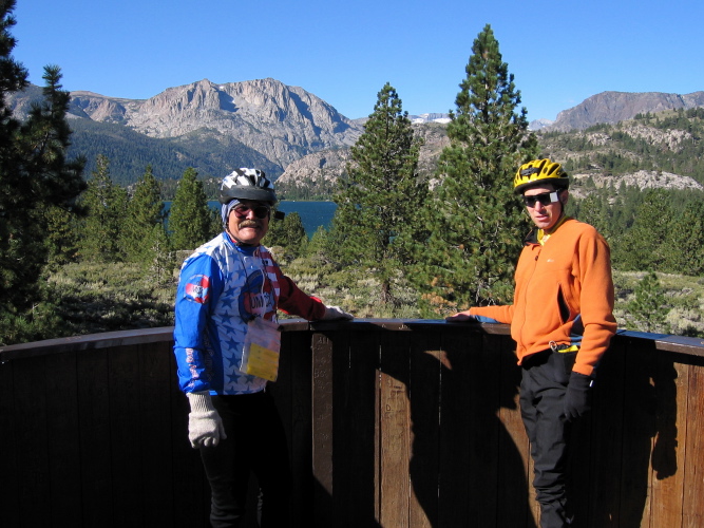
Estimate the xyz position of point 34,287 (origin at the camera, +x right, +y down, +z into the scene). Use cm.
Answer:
(-525, 39, 953)

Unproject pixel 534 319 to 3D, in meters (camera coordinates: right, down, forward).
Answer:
(0.84, 0.26, 2.69)

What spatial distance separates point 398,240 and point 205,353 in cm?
1984

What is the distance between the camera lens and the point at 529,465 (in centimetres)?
314

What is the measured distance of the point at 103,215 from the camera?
3805 cm

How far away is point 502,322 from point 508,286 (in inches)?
490

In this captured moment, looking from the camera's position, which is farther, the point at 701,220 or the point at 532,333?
the point at 701,220

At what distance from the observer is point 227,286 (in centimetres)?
242

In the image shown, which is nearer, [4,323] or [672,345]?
[672,345]

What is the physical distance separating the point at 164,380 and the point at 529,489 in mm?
2018

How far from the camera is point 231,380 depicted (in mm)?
2450

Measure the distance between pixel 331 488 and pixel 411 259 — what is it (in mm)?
20253

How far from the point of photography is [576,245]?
2.56m

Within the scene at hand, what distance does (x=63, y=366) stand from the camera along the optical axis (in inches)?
104

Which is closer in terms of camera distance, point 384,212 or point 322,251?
point 384,212

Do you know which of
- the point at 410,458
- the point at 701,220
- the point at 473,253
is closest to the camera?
the point at 410,458

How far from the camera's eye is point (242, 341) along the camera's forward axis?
2.47m

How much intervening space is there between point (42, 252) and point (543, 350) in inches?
358

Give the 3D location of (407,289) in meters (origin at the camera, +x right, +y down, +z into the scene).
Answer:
(2.73, 1.26, 28.43)

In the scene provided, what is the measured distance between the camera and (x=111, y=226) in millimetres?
38396

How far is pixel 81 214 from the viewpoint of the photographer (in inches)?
432

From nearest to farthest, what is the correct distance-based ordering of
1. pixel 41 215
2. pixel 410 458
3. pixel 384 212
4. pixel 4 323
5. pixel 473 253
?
pixel 410 458 < pixel 4 323 < pixel 41 215 < pixel 473 253 < pixel 384 212

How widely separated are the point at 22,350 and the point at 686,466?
3.04 m
